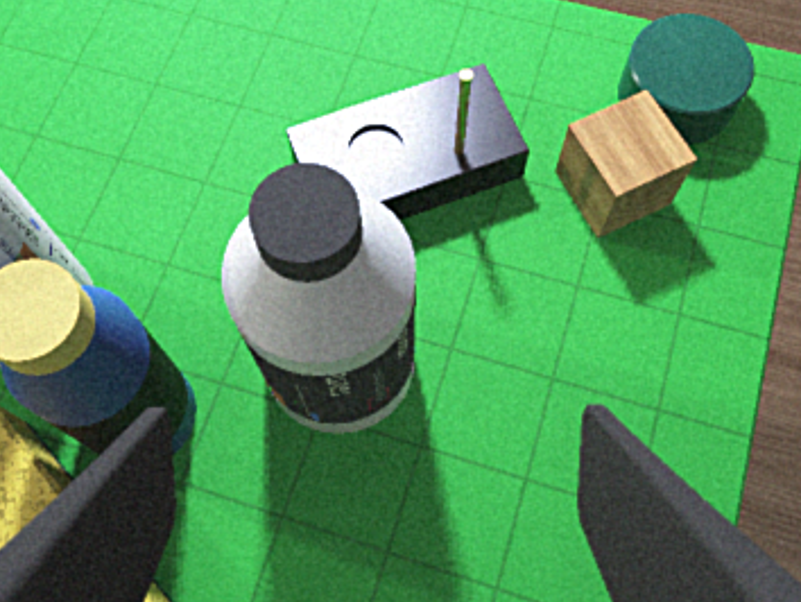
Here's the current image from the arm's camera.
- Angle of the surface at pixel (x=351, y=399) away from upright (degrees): 0
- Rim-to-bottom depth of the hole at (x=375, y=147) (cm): 0.3
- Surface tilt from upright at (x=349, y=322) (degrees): 34
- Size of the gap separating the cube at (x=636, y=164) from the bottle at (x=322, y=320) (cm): 8.9
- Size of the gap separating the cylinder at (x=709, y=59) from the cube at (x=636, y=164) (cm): 0.7
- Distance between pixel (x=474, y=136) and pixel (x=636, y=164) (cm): 6.6
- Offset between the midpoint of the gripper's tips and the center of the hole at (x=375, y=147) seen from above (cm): 16.9
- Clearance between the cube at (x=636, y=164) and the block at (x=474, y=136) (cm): 1.4
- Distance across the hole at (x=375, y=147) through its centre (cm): 2.3
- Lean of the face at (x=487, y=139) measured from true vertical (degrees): 90
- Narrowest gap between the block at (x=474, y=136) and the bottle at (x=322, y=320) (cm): 2.1
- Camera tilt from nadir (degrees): 22
